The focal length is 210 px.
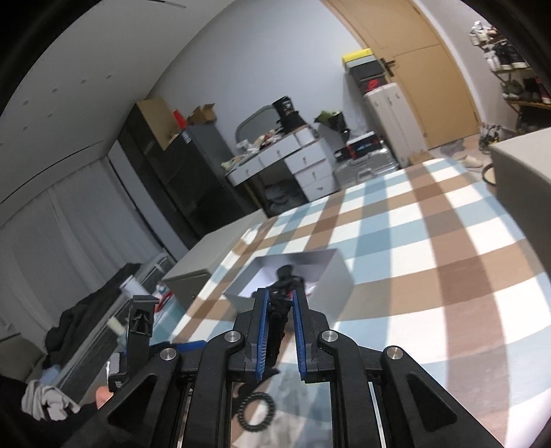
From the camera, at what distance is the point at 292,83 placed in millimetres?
1720

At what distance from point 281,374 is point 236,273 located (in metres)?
0.36

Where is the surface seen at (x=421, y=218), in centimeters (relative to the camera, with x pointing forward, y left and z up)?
(30.7, -24.1, 3.6)

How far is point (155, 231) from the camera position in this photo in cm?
294.8

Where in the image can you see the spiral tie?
(256, 412)

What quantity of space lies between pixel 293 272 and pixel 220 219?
216.7cm

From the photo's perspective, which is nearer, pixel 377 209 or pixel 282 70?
pixel 377 209

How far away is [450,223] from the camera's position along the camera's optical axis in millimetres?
252

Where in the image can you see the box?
[293,283]

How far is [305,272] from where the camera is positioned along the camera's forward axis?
332mm

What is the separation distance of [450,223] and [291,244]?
36.1 cm

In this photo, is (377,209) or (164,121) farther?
(164,121)

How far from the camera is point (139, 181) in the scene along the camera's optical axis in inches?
99.45

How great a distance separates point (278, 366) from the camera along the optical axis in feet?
0.76

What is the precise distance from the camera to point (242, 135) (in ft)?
7.02

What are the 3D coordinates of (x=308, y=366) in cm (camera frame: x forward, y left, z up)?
(6.4, -0.9, -4.4)

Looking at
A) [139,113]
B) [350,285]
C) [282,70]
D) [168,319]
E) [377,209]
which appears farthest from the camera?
[139,113]

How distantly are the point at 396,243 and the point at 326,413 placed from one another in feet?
0.85

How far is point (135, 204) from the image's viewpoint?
2.79 m

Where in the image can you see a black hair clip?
(278,317)
